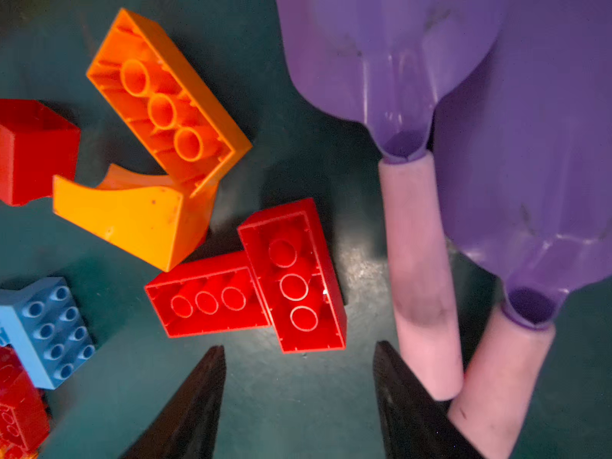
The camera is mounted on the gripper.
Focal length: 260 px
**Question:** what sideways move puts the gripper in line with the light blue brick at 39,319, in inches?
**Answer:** 6.4 to the left

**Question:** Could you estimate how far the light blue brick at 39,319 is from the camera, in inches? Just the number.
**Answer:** 6.7

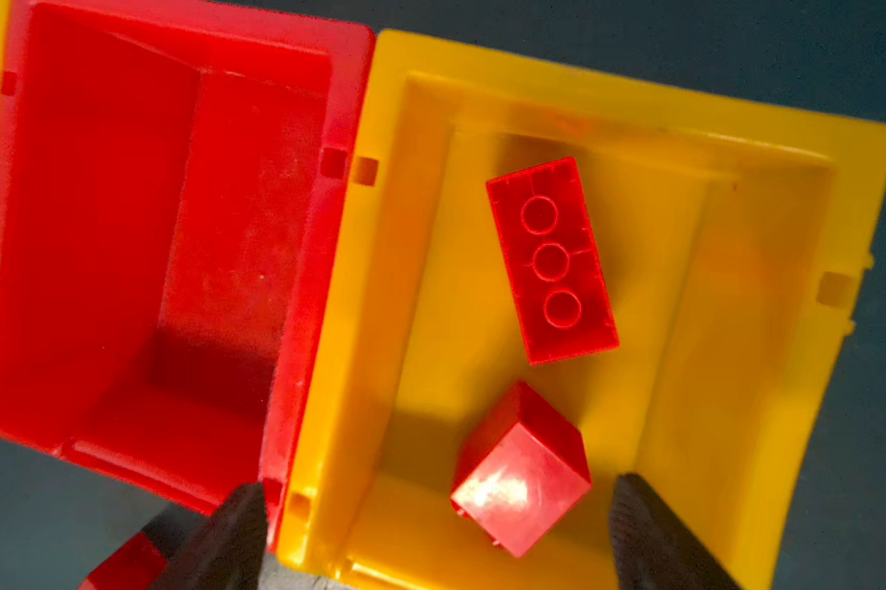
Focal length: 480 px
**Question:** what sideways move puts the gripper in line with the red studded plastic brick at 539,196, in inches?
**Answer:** 1.7 to the right

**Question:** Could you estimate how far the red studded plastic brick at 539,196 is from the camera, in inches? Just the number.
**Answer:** 6.4

